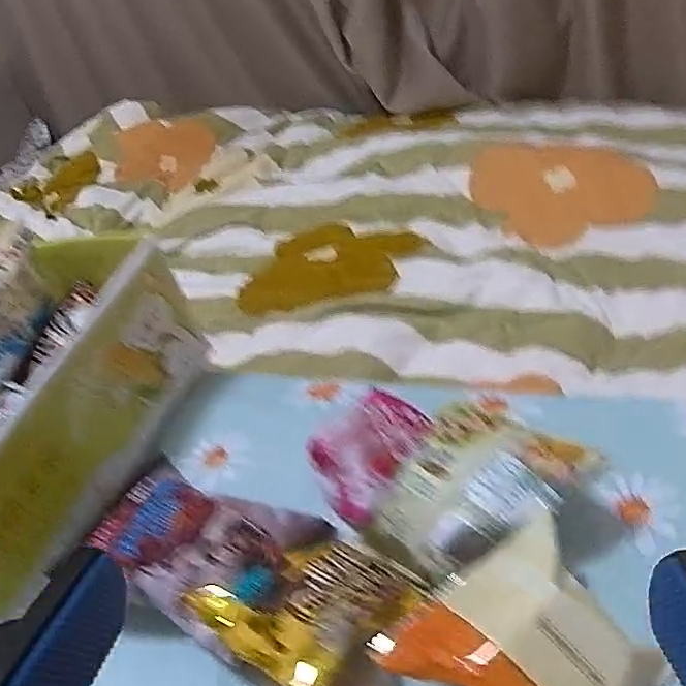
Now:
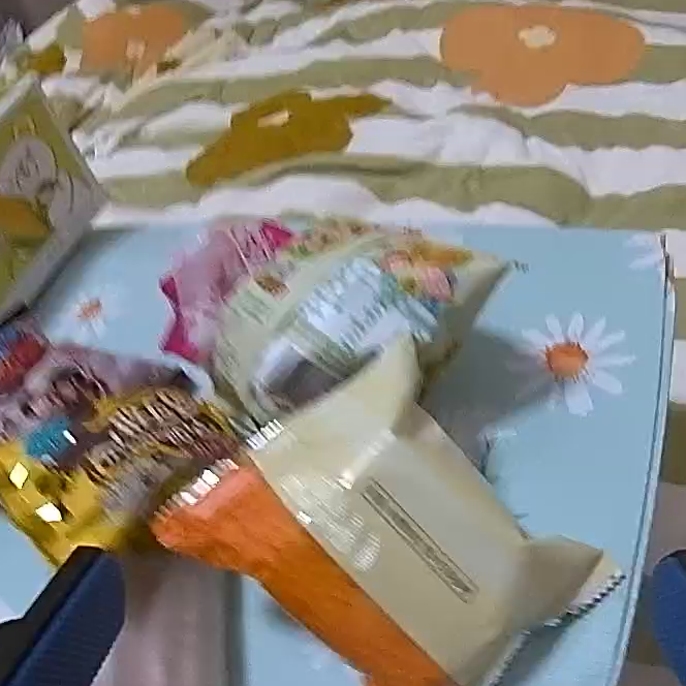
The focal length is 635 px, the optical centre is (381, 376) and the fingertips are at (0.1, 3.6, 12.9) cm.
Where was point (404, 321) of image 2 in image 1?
[540, 500]
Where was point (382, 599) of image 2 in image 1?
out of view
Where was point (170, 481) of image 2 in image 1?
[374, 620]
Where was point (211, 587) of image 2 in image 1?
out of view
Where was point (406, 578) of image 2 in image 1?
[564, 678]
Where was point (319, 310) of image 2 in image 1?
[478, 492]
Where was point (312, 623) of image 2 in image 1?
out of view
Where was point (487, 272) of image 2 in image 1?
[594, 463]
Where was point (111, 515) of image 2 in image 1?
[326, 647]
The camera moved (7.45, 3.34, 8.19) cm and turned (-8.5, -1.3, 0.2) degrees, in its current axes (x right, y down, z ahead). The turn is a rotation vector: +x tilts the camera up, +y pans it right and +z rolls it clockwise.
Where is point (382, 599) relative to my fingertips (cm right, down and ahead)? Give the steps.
Same point in image 1: out of view, so can't triangulate
Estimated depth ≈ 16.2 cm
Right of the camera ≈ 0.0 cm
Down from the camera ≈ 5.9 cm
Offset = (right, down, depth) − fingertips = (0.0, 5.9, 16.2) − (0.1, 3.6, 12.9) = (-0.1, 2.3, 3.3) cm
Between the fingers? no
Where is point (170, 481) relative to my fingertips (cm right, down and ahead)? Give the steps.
Same point in image 1: (374, 620)
Lens distortion: small
Corrected for the turn = (374, 620) rotated by (8.5, 1.3, -0.2) degrees = (389, 517)
Disparity in x = 389 − 170 = 219 px
Pixels from centre = 389 − 381 = 8 px
Depth = (focal length × move right − pixels from centre × move ahead) ÷ disparity = (635 × 7.45 − 8 × 8.19) ÷ 219 = (4730.75 − 65.52) ÷ 219 = 4665.23 ÷ 219 = 21.3 cm
Right of the camera ≈ -7.4 cm
Down from the camera ≈ 3.7 cm
Offset = (right, down, depth) − fingertips = (-7.4, 3.7, 21.3) − (0.1, 3.6, 12.9) = (-7.5, 0.1, 8.4) cm
Between the fingers? no
